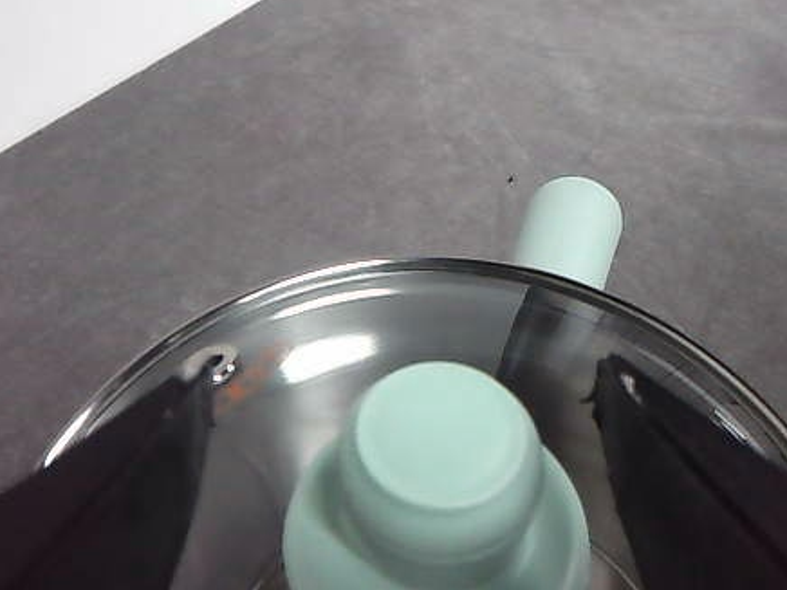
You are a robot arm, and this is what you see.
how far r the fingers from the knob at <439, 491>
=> 1.6 cm
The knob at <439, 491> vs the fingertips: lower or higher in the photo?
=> lower
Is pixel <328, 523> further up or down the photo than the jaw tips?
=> down
